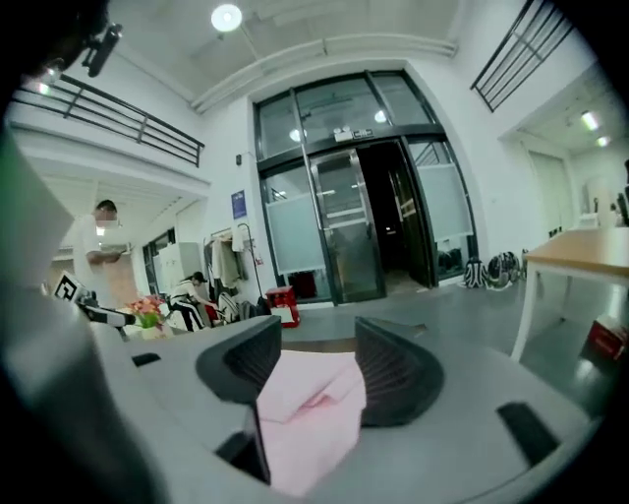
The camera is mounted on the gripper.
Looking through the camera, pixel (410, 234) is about 236.9 centimeters away.
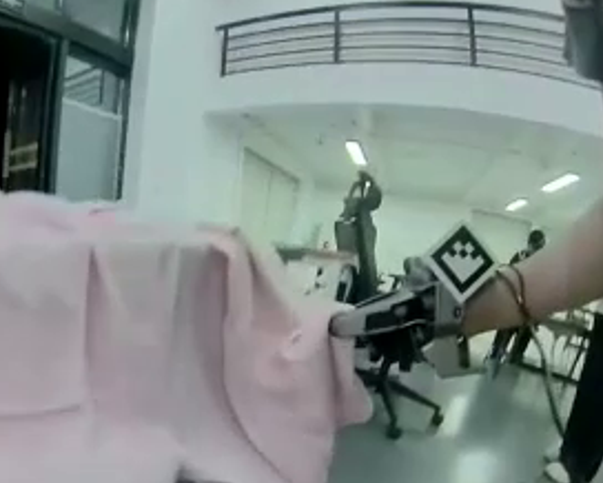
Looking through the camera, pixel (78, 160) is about 287.0 centimeters away.
